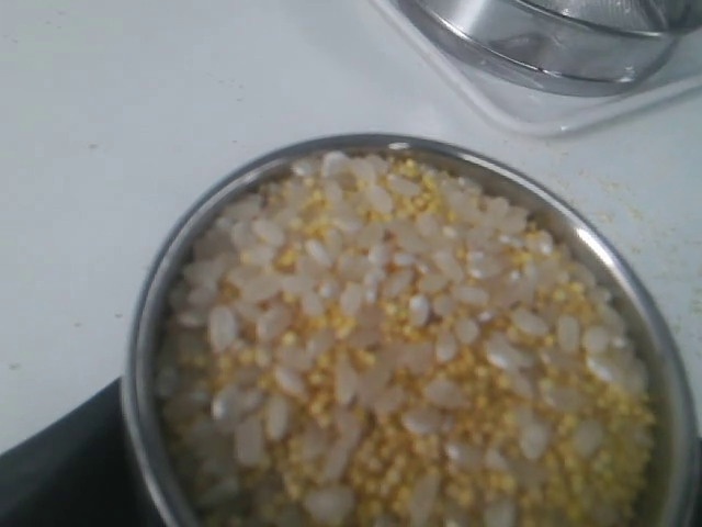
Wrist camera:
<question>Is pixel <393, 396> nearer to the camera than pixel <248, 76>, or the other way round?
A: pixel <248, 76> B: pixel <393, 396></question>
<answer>B</answer>
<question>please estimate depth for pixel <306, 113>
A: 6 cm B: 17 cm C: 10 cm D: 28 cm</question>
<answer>D</answer>
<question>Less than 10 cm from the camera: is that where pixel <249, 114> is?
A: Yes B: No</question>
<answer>B</answer>
